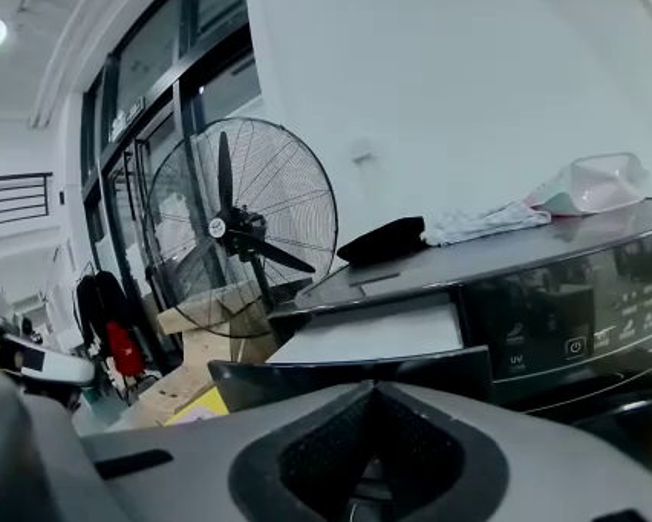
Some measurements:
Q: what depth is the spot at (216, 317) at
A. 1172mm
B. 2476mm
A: A
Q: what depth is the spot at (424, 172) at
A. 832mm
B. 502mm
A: A
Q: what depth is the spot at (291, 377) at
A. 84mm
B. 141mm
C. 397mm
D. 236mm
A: B
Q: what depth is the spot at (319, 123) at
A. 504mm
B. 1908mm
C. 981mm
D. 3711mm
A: C
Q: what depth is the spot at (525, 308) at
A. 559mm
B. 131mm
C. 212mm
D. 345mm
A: B
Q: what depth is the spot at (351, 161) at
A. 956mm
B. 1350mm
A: A
